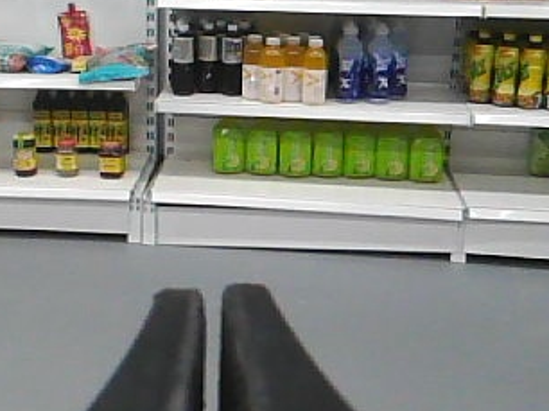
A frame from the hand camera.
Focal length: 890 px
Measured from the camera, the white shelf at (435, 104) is 2485 mm away.
